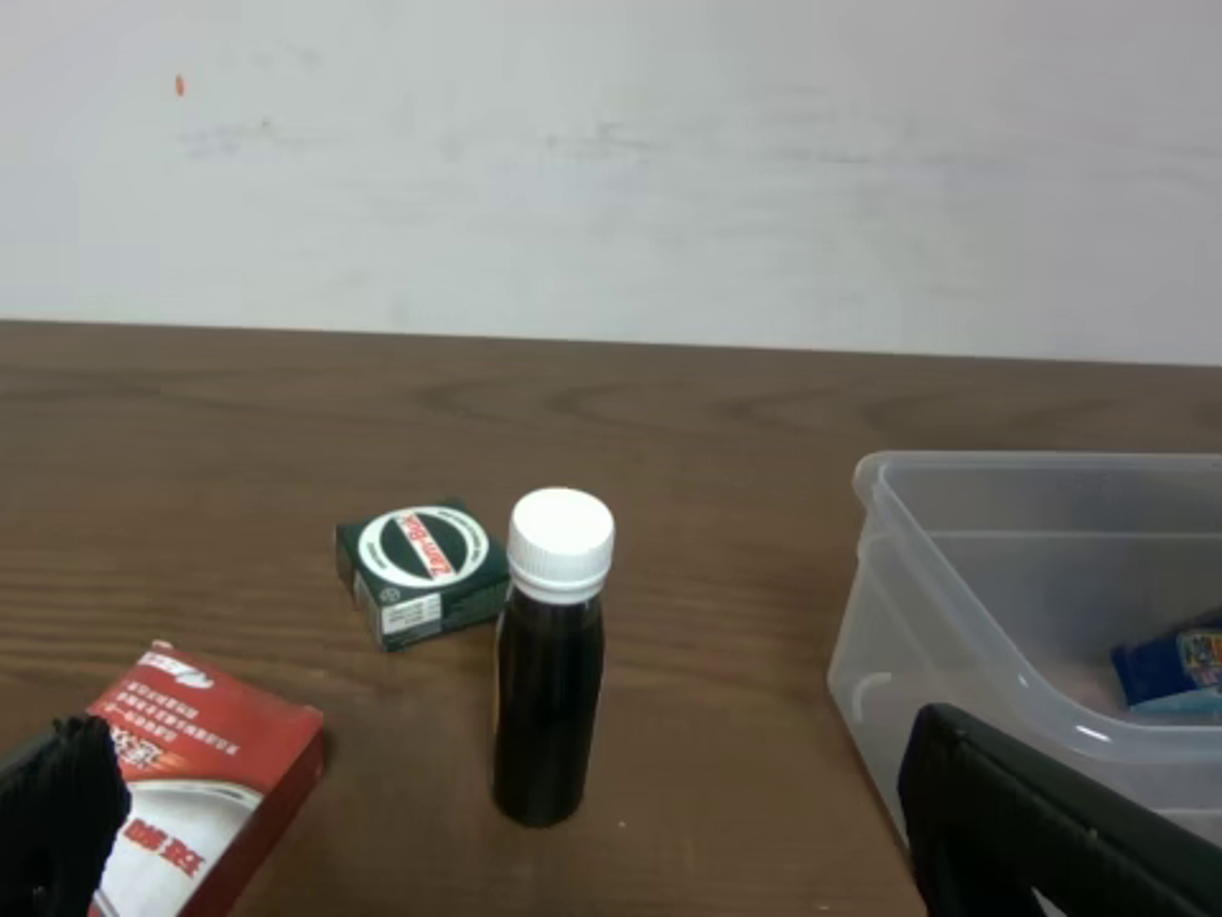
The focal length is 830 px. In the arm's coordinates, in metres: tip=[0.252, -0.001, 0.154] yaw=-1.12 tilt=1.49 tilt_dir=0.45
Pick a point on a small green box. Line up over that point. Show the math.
Small green box: at (421, 561)
Spot straight below the gripper: below the picture
Gap right in the picture ≈ -0.021 m
Gap up in the picture ≈ 0.214 m
Picture right, in the arm's axes = (cos(yaw), sin(yaw)) = (cos(-1.12), sin(-1.12)) = (0.436, -0.900)
Picture up, in the arm's axes = (-sin(yaw), cos(yaw)) = (0.900, 0.436)
Move = gap right × picture right + gap up × picture up = -0.021 × (0.436, -0.900) + 0.214 × (0.900, 0.436) = (0.183, 0.112) m
Target = tip + move = (0.252, -0.001) + (0.183, 0.112) = (0.435, 0.111) m
Distance to move = √(0.183² + 0.112²) = 0.215 m
Already lined up (within 0.02 m)? 0.215 ≥ 0.02, so no
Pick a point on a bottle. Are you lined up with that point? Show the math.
Bottle: at (563, 531)
Spot straight below the gripper: below the picture
Gap right in the picture ≈ 0.023 m
Gap up in the picture ≈ 0.122 m
Picture right, in the arm's axes = (cos(yaw), sin(yaw)) = (cos(-1.12), sin(-1.12)) = (0.436, -0.900)
Picture up, in the arm's axes = (-sin(yaw), cos(yaw)) = (0.900, 0.436)
Move = gap right × picture right + gap up × picture up = 0.023 × (0.436, -0.900) + 0.122 × (0.900, 0.436) = (0.120, 0.032) m
Target = tip + move = (0.252, -0.001) + (0.120, 0.032) = (0.372, 0.031) m
Distance to move = √(0.120² + 0.032²) = 0.124 m
Lined up (within 0.02 m)? 0.124 ≥ 0.02, so no
